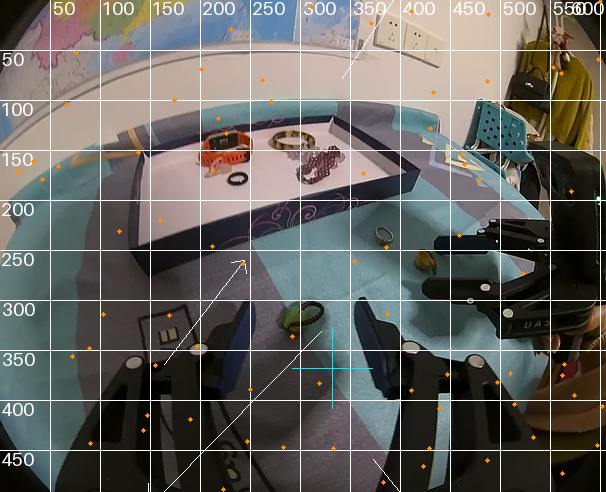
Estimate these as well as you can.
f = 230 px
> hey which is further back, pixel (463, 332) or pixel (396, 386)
pixel (463, 332)
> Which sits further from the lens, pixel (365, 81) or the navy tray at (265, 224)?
pixel (365, 81)
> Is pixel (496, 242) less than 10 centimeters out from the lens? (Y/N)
N
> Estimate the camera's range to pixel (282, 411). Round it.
10 centimeters
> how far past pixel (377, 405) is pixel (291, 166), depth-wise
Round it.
16 centimeters
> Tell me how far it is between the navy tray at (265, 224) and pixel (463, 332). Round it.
18 centimeters
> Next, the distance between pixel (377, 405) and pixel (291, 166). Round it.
25 centimeters
